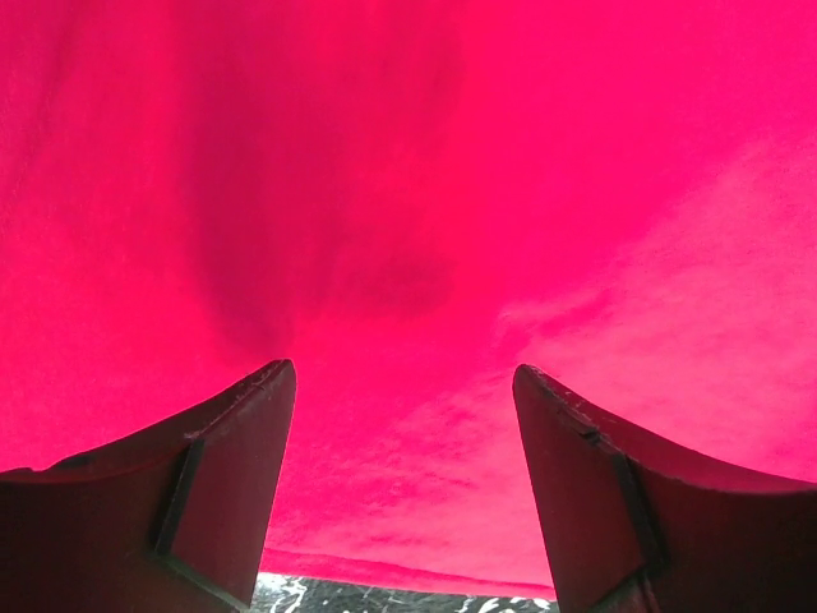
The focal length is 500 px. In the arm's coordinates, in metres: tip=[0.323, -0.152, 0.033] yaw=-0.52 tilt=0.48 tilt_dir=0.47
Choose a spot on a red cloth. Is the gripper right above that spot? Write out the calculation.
Red cloth: at (412, 198)
Going straight down, the gripper lands at: (389, 345)
Offset right in the picture: about 0.008 m
Offset up in the picture: about 0.049 m
Picture right, in the arm's axes = (cos(yaw), sin(yaw)) = (cos(-0.52), sin(-0.52)) = (0.868, -0.497)
Picture up, in the arm's axes = (-sin(yaw), cos(yaw)) = (0.497, 0.868)
Move = offset right * picture right + offset up * picture up = 0.008 * (0.868, -0.497) + 0.049 * (0.497, 0.868) = (0.031, 0.039) m
New position = tip + move = (0.323, -0.152) + (0.031, 0.039) = (0.354, -0.113) m
Distance to move = sqrt(0.031^2 + 0.039^2) = 0.050 m
Lined up (within 0.02 m)? 0.050 >= 0.02, so no
